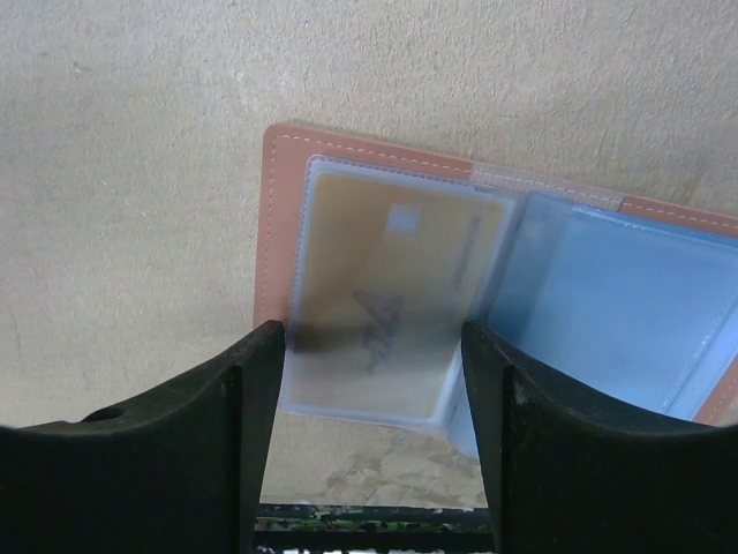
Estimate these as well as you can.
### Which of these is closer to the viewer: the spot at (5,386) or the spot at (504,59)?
spot at (504,59)

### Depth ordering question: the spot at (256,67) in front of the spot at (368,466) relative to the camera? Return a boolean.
true

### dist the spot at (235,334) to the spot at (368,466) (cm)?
7.9

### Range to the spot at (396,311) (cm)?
15.2

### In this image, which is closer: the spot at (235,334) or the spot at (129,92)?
spot at (129,92)

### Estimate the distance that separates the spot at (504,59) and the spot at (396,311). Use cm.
8.1

